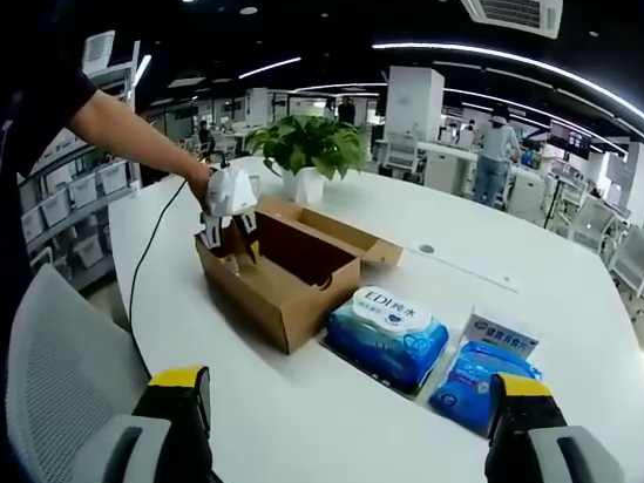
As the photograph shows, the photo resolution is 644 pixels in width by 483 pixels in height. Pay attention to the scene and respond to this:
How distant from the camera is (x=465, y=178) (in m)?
3.06

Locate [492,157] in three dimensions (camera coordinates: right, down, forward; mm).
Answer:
(1776, -944, 2084)

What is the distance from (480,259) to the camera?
519 millimetres

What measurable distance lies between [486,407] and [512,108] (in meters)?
6.79

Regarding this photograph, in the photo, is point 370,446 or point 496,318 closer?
point 370,446

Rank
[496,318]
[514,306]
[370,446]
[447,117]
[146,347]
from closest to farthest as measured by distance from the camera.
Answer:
[370,446] < [496,318] < [146,347] < [514,306] < [447,117]

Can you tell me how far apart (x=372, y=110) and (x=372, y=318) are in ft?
20.82

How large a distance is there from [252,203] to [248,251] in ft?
0.42

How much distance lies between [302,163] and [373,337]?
0.53 meters

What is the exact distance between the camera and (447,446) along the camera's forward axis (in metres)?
0.18

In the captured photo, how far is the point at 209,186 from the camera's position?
1.135 ft

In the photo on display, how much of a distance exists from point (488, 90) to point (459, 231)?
6.15 meters

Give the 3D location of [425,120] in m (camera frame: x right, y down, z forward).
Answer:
(2.097, -2.627, 4.475)

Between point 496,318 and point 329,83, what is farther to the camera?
point 329,83

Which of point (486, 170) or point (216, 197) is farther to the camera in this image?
point (486, 170)

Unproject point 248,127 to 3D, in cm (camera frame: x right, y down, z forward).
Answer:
(-191.6, -288.4, 559.6)

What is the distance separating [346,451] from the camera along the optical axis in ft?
0.63

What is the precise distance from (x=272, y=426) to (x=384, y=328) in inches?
6.95

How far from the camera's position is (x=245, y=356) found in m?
0.31

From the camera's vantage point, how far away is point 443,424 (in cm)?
20.3

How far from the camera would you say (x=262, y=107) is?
584.2 centimetres

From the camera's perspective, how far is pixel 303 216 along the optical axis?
65.4 cm

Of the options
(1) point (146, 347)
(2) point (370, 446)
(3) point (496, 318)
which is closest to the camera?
(2) point (370, 446)
